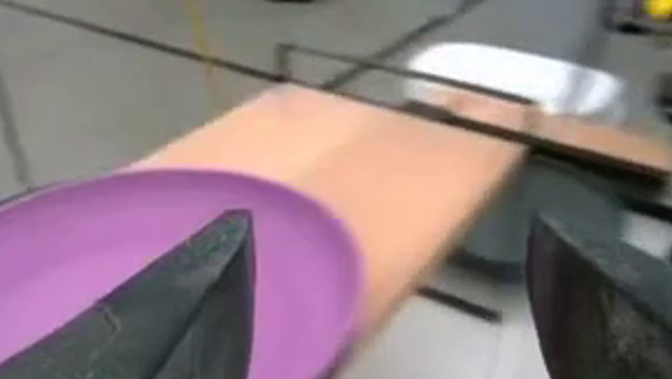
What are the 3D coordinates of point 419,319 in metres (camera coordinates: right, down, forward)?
(0.063, 0.098, 0.585)

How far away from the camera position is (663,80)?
47.8 centimetres

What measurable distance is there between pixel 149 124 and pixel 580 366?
2.706 meters

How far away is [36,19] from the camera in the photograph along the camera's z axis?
11.709ft

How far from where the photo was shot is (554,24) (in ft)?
12.073

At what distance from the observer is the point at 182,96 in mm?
2914

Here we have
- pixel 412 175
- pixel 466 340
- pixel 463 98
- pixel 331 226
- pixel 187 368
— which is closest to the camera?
pixel 187 368

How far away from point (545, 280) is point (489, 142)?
427mm

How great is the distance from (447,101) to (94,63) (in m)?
2.563

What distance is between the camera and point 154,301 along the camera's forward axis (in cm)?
7.9

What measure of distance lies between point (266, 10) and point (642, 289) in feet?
12.491

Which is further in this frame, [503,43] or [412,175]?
[503,43]

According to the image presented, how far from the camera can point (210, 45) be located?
130.32 inches

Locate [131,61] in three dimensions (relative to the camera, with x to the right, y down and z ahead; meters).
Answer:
(-0.874, -0.547, 3.163)

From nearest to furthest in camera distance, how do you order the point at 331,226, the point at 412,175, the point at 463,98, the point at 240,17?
the point at 331,226 → the point at 412,175 → the point at 463,98 → the point at 240,17

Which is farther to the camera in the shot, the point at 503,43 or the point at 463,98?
the point at 503,43

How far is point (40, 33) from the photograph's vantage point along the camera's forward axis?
3.423 meters

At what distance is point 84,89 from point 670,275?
10.016ft

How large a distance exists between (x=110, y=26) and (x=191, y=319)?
364.1 centimetres

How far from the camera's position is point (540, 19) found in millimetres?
3744

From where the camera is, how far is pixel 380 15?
3.752 metres

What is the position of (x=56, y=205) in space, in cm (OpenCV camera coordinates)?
(-13.2, 0.7, 35.6)

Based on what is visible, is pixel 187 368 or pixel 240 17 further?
pixel 240 17
